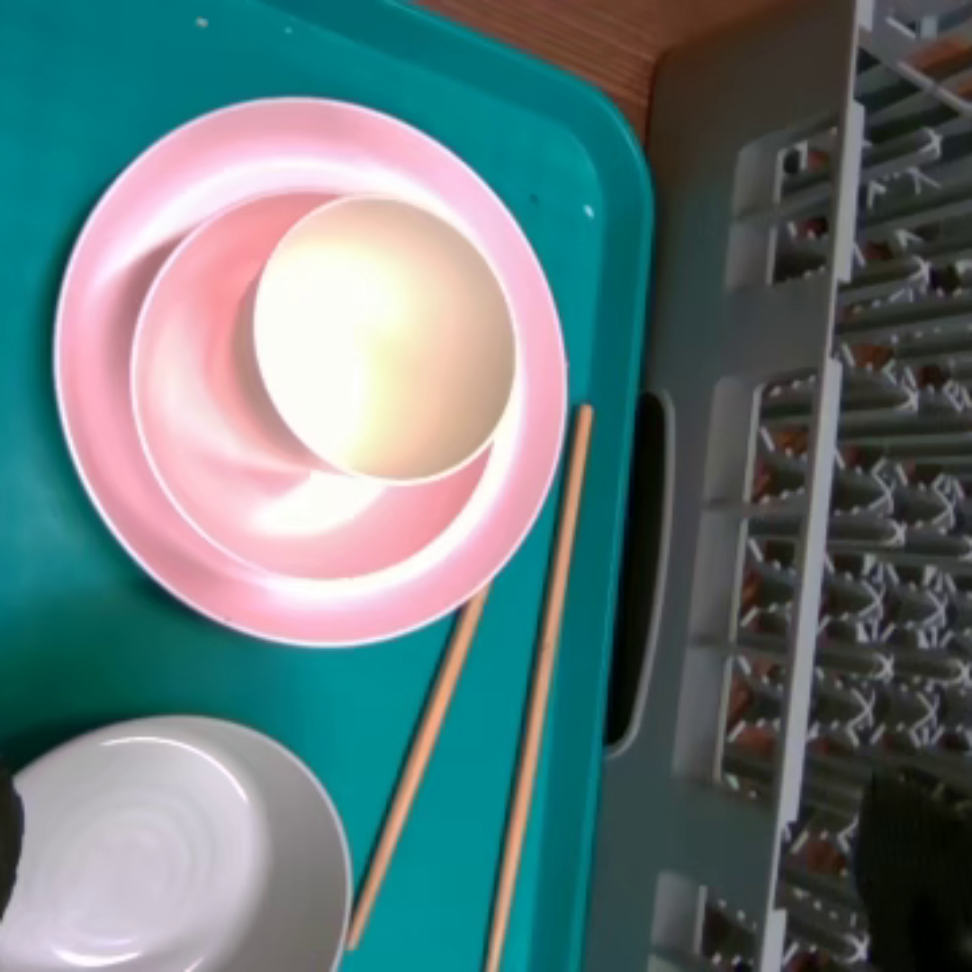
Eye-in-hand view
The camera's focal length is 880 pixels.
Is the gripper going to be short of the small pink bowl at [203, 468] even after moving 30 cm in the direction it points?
no
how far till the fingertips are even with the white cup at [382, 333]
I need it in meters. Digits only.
0.157
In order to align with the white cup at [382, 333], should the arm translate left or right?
left
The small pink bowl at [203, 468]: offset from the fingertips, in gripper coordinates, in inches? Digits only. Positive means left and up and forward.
3.0, -1.8, 7.3
